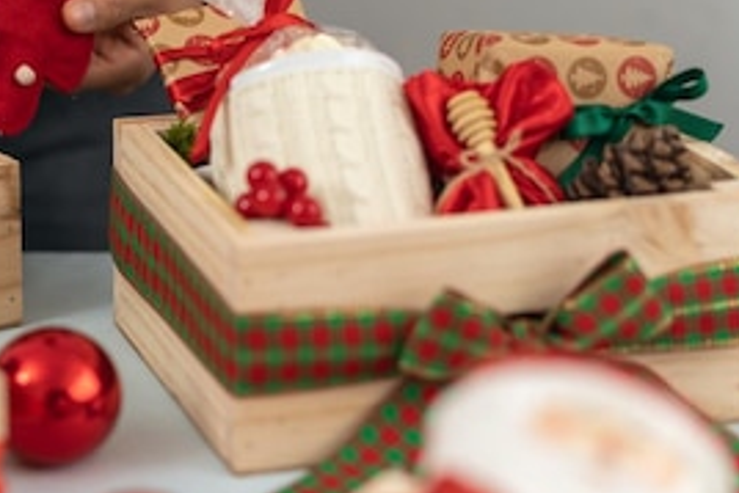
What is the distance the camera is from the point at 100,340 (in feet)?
4.37

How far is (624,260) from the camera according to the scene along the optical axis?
1163 mm

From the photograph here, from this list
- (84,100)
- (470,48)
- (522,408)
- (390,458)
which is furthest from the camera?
(84,100)

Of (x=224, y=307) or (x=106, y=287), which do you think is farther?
(x=106, y=287)

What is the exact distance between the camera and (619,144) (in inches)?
49.1

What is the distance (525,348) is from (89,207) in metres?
0.59

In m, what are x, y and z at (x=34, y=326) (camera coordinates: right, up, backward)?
(-0.23, -0.05, -1.35)

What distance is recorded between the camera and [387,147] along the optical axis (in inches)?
47.4

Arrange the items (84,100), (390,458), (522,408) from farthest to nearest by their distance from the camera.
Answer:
(84,100) → (390,458) → (522,408)

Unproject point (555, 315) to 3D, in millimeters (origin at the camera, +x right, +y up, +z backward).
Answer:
(107, -40, -1169)

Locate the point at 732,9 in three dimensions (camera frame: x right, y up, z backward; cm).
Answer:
(41, 27, -232)

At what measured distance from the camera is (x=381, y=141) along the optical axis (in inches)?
47.4

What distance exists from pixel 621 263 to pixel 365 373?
16 centimetres

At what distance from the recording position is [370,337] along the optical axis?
3.76ft

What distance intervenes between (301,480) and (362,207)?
17cm

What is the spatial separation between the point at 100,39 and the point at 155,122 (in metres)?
0.24

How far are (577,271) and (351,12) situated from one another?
1.17m

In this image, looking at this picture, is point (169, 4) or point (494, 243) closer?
point (494, 243)

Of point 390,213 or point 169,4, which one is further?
point 169,4

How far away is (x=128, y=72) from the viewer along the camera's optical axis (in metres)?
1.58

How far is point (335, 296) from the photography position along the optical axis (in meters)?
1.14

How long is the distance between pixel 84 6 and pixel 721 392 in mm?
550

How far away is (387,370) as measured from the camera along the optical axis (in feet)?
3.80
